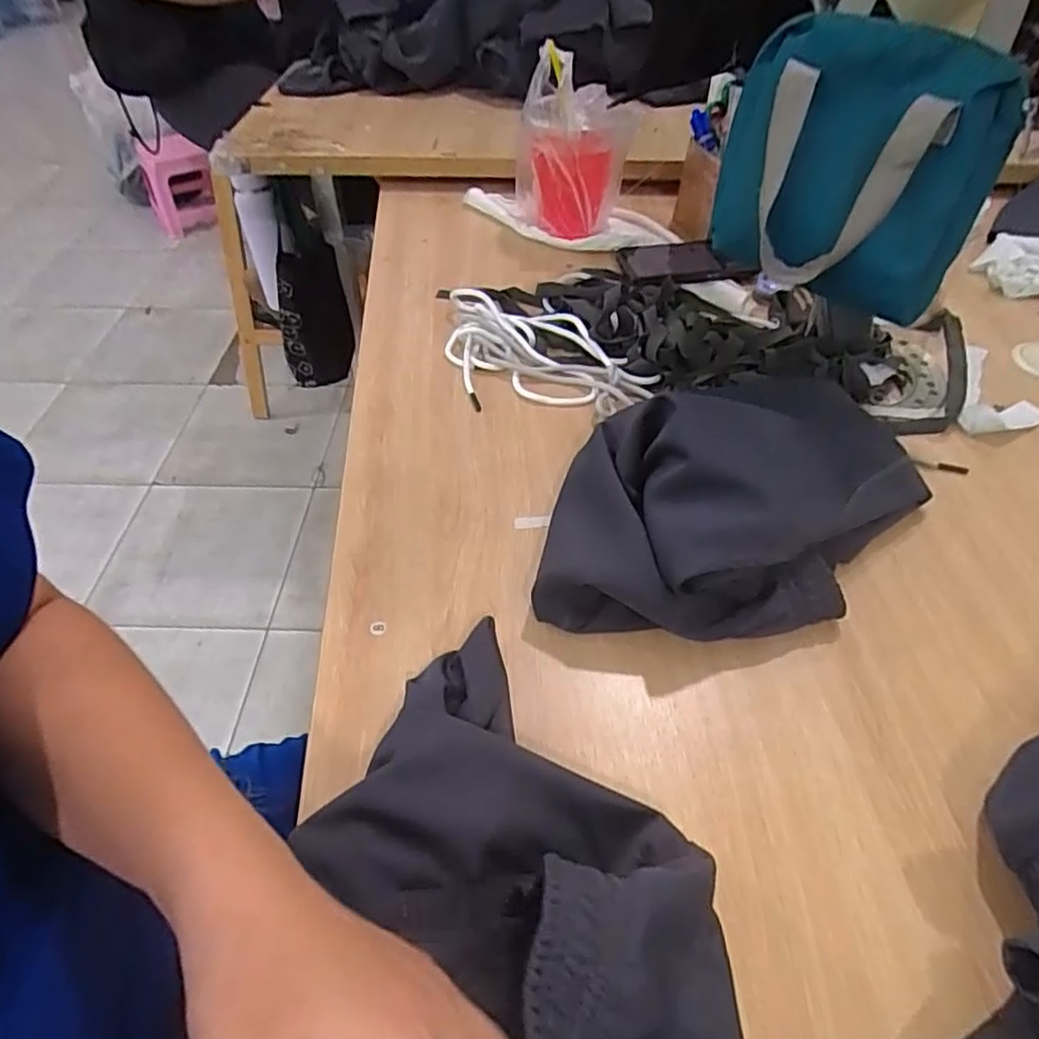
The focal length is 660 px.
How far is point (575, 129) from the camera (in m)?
0.74
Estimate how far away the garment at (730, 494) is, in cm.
49.1
